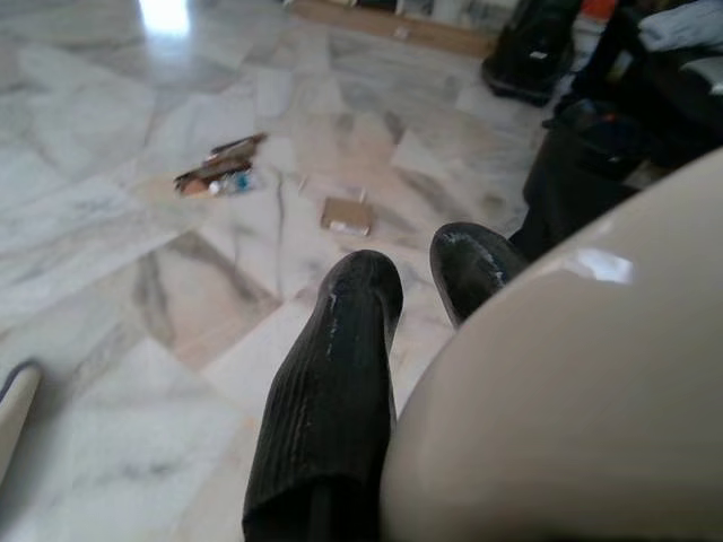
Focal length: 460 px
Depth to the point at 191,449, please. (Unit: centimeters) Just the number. 77.4
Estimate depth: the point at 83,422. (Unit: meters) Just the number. 0.773
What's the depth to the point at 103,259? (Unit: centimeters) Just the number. 98.8
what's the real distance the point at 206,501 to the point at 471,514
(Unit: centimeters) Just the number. 78.3
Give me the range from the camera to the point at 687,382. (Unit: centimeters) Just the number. 5.7
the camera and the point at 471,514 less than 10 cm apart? yes
